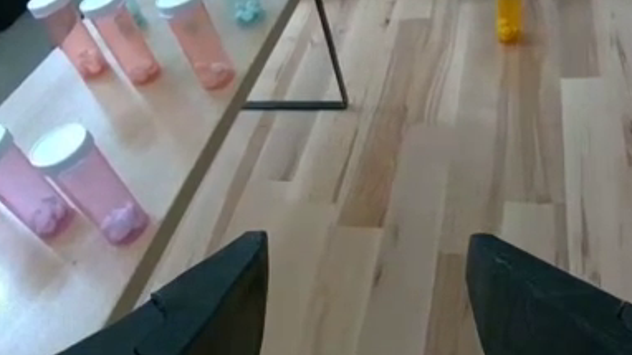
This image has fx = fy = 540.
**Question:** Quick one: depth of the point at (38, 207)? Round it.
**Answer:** approx. 11 in

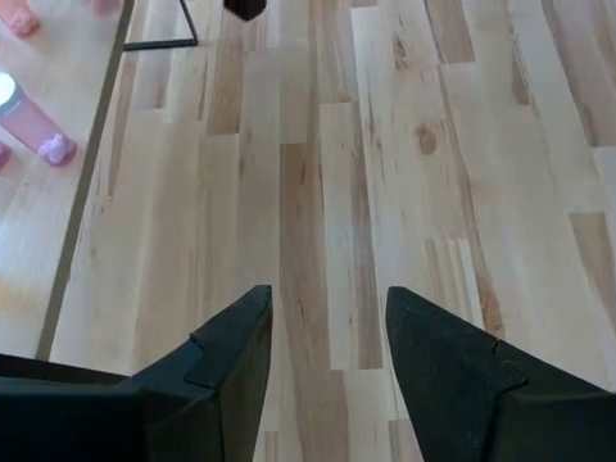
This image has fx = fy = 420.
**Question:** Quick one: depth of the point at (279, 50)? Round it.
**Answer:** approx. 19 in

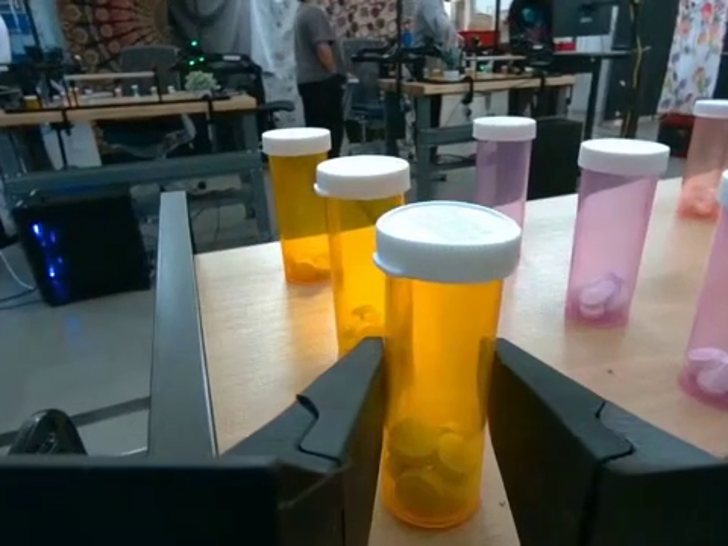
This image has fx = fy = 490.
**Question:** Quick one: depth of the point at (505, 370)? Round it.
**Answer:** approx. 3 in

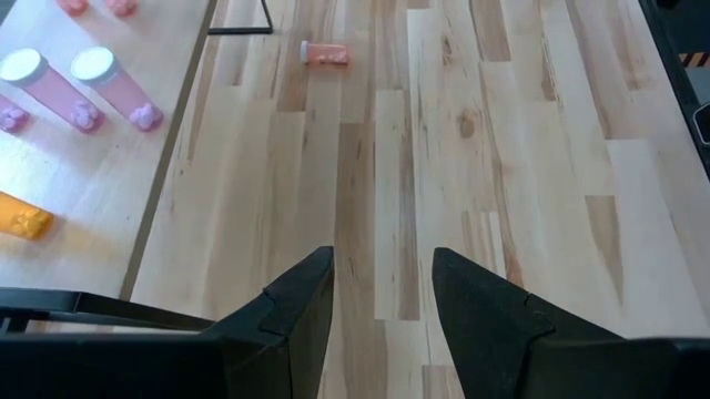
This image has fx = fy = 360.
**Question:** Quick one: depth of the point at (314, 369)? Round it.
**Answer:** approx. 3 in

